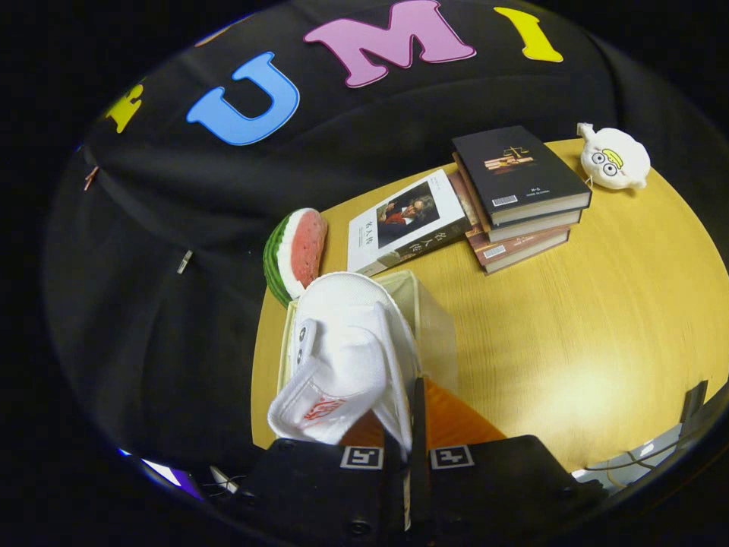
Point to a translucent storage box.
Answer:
(437,327)

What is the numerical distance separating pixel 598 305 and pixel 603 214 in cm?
21.4

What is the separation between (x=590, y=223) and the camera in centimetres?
29.9

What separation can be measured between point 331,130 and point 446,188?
0.41 meters

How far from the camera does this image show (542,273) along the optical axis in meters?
0.32

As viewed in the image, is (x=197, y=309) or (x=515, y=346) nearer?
(x=515, y=346)

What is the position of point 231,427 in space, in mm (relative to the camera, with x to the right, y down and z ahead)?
(-586, 692, 716)

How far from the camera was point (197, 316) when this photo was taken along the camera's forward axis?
0.88 meters

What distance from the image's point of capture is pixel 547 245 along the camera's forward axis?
12.70 inches

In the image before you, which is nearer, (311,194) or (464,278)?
(464,278)

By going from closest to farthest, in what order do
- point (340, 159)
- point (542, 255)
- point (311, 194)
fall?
point (542, 255) < point (340, 159) < point (311, 194)

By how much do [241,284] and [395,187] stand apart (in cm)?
89.5

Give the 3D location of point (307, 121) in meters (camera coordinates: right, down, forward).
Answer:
(-0.181, -0.480, 0.556)

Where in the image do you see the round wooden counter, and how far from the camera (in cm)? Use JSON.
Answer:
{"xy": [598, 319], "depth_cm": 23.2}

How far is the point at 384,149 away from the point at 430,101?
0.21 m

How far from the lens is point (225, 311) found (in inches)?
40.18

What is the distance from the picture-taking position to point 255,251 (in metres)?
1.01

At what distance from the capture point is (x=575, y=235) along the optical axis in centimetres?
30.9

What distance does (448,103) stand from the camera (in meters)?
0.49

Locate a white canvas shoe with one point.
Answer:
(343, 349)
